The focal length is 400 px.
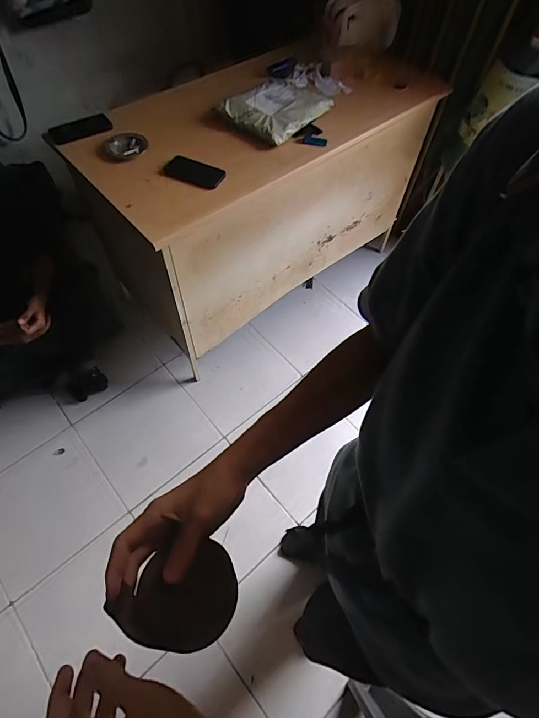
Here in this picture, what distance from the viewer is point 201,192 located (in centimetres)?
100.0

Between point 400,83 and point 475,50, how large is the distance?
12.34 inches

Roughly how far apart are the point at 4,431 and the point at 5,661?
2.227 feet

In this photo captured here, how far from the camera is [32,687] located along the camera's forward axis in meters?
1.089

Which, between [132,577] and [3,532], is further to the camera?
[3,532]

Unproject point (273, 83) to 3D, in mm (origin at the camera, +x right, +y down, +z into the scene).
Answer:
(11, -857, 1234)

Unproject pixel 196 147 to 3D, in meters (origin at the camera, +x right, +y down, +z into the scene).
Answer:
(-0.190, -0.551, 1.030)

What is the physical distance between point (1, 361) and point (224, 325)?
2.333ft

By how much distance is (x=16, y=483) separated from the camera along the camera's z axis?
1310mm

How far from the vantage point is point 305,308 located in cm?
175.5

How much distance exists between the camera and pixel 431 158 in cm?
160.5

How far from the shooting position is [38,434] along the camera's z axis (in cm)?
140.8

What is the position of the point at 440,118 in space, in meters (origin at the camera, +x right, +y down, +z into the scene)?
(0.633, -0.894, 1.470)

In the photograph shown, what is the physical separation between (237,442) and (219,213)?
74.0 cm

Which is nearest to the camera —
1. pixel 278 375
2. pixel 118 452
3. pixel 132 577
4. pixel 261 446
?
pixel 132 577

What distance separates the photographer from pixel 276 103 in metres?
1.180

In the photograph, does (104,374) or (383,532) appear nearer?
(383,532)

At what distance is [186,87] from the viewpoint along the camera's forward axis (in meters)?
1.284

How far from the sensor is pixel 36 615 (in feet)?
3.794

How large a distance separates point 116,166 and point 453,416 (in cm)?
105.7

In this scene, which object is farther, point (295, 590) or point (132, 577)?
point (295, 590)

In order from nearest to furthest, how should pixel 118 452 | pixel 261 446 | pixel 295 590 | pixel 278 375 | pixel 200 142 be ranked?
pixel 261 446 < pixel 200 142 < pixel 295 590 < pixel 118 452 < pixel 278 375

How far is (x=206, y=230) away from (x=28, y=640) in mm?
1252
